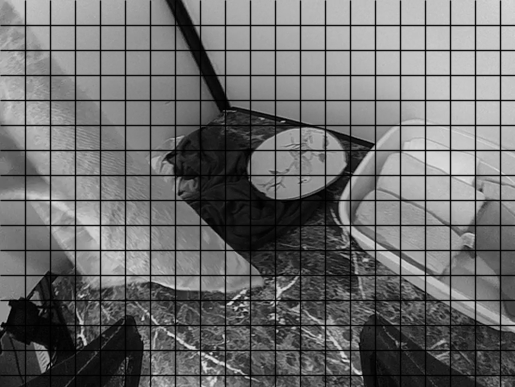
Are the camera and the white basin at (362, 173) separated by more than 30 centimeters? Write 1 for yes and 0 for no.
1
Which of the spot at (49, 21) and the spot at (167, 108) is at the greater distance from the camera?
The spot at (167, 108).
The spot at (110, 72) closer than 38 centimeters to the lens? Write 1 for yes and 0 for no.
0
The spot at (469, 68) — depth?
29.1 centimeters.
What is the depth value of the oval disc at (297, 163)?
54.5 centimeters.
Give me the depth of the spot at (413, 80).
37.9 centimeters.
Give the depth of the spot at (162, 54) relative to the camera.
65.3 centimeters.
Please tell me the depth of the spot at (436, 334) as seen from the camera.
27.8 centimeters.
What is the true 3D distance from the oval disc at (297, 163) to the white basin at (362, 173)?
16.9 centimeters.
